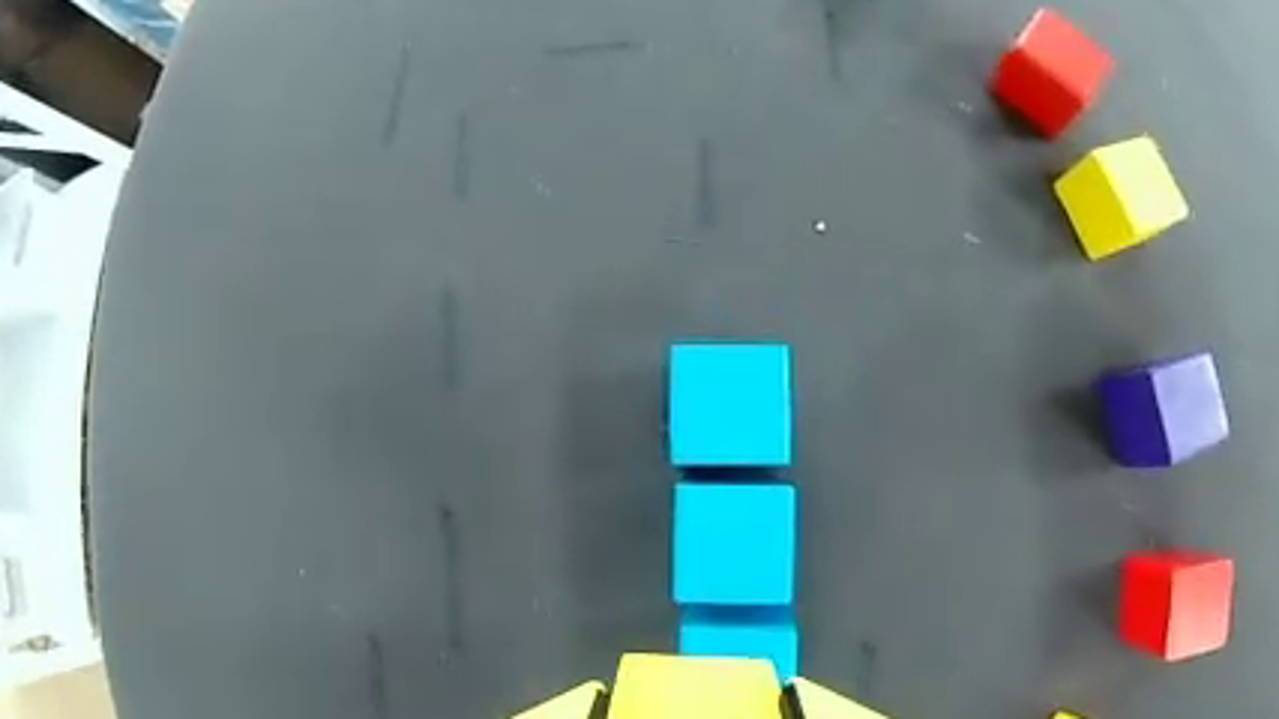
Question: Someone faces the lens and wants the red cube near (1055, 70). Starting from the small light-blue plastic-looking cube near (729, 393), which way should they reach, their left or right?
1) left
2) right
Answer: 1

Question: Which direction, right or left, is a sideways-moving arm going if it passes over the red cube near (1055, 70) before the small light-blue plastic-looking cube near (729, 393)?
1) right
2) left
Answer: 2

